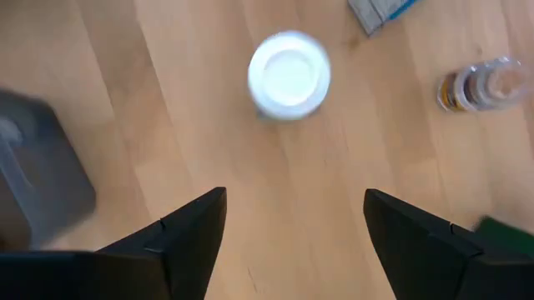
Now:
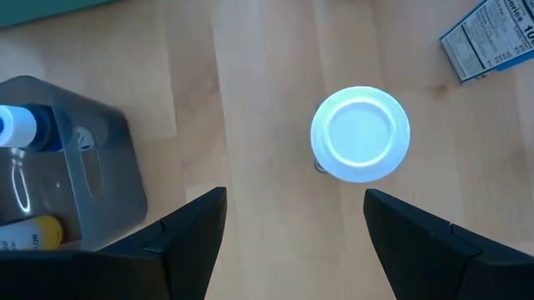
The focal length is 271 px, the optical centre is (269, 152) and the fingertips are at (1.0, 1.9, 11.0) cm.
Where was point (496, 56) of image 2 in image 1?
[388, 7]
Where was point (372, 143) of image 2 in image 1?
[300, 86]
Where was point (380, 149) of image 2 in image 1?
[307, 91]
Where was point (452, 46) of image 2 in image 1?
[356, 3]
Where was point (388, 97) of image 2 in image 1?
[308, 42]
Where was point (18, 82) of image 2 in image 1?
out of view
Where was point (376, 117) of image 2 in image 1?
[301, 62]
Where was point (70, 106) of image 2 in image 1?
out of view
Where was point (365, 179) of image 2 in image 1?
[297, 115]
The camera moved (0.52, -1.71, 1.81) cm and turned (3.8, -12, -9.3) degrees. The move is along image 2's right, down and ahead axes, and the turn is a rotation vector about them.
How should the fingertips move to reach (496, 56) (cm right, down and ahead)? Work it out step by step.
Same point in image 1: (388, 7)
Lens distortion: small, but the point shifts too little to triangulate reliably
Depth by eye ≈ 16.2 cm
Right of the camera ≈ 13.8 cm
Down from the camera ≈ -5.9 cm
Offset = (right, down, depth) − fingertips = (13.8, -5.9, 16.2) − (1.0, 1.9, 11.0) = (12.8, -7.8, 5.2) cm
If I closed now, would that point be between the fingertips? no
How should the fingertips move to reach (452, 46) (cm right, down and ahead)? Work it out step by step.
Same point in image 1: (356, 3)
Lens distortion: small
Without the rotation = (356, 3) rotated by (-3.8, 12, 9.3) degrees = (444, 33)
Parallax in y = 33 − 46 = -13 px
Pixels from centre = 33 − 152 = -119 px
Depth = (focal length × move down − pixels from centre × move ahead) ÷ parallax = (271 × (-1.71) − (-119) × 1.81) ÷ (-13) = (-463.41 − (-215.39)) ÷ (-13) = -248.02 ÷ (-13) = 19.1 cm
Right of the camera ≈ 13.1 cm
Down from the camera ≈ -7.6 cm
Offset = (right, down, depth) − fingertips = (13.1, -7.6, 19.1) − (1.0, 1.9, 11.0) = (12.1, -9.5, 8.1) cm
If I closed now, would that point be between the fingertips? no
